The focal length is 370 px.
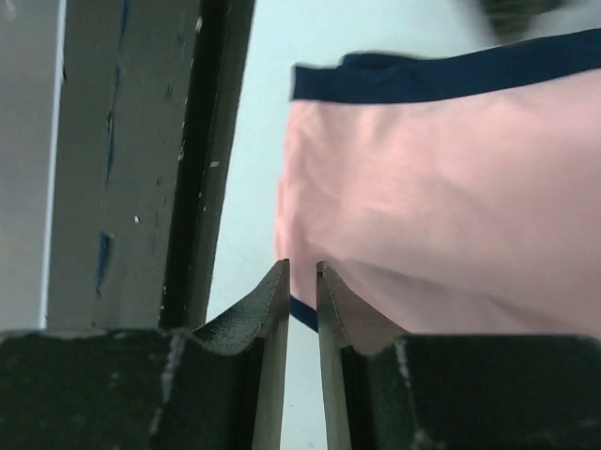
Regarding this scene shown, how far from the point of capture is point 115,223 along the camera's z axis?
255 mm

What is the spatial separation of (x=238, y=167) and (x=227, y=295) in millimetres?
78

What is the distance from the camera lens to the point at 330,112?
0.17 metres

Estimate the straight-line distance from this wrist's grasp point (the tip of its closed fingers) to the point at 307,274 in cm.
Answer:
3.3

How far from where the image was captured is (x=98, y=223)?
0.859 feet

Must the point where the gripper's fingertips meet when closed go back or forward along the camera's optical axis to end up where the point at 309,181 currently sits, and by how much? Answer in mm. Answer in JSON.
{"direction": "forward", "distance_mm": 29}

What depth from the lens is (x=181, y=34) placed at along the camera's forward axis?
8.58 inches

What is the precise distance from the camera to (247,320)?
8.7 cm

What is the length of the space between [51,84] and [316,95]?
22.0 centimetres

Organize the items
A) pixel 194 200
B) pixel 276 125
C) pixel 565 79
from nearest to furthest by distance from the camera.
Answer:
pixel 565 79 → pixel 276 125 → pixel 194 200

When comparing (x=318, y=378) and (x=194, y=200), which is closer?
(x=318, y=378)

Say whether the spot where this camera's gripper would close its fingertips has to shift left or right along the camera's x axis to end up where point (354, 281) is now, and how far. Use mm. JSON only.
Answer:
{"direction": "right", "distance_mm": 25}

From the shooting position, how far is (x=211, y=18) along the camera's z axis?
21.3cm

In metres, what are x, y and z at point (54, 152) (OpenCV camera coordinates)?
(-0.189, -0.057, 0.275)

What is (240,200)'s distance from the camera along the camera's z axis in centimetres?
21.4

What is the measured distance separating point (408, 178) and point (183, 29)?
162 mm

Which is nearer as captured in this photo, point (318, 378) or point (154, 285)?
point (318, 378)

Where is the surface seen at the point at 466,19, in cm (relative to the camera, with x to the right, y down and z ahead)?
(6.9, -9.0, 15.6)

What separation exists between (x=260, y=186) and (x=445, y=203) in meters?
0.10

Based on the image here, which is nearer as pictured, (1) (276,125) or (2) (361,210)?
(2) (361,210)

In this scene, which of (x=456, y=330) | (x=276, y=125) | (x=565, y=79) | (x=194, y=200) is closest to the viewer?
(x=565, y=79)

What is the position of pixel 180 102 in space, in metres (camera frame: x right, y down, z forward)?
(-0.076, -0.076, 0.223)

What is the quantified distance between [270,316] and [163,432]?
0.197 ft

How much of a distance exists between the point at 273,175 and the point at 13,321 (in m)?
0.29

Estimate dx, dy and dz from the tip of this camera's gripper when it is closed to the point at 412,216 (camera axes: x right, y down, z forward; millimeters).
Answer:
(49, -22, 13)

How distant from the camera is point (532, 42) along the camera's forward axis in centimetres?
13.5

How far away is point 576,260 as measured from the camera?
0.457 feet
